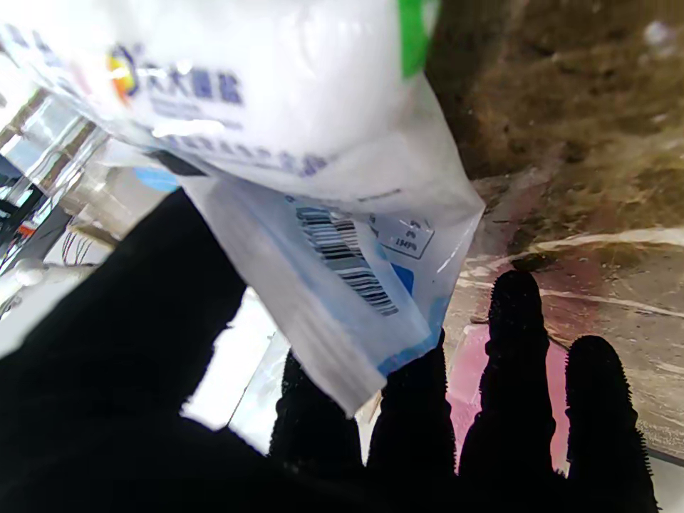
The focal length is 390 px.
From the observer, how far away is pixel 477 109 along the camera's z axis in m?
0.079

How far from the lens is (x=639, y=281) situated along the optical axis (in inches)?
4.24

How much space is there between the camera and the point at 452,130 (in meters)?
0.089

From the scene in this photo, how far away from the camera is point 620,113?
0.063 metres

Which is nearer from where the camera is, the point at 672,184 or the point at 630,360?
the point at 672,184

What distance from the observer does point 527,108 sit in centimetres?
7.3

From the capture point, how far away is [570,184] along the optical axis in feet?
0.280

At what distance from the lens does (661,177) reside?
70mm

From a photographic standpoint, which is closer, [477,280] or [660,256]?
[660,256]

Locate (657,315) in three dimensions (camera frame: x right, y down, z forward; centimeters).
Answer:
(11.0, 2.1, 12.2)

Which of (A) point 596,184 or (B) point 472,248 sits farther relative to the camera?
(B) point 472,248

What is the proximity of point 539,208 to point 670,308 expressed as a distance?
0.062m

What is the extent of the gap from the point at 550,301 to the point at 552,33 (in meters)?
0.122

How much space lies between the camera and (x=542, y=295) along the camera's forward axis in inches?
5.94

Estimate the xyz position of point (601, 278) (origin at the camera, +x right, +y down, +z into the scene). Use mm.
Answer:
(85, 7, 117)

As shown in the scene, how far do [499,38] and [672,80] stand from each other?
2.8 centimetres

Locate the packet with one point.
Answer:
[330,214]
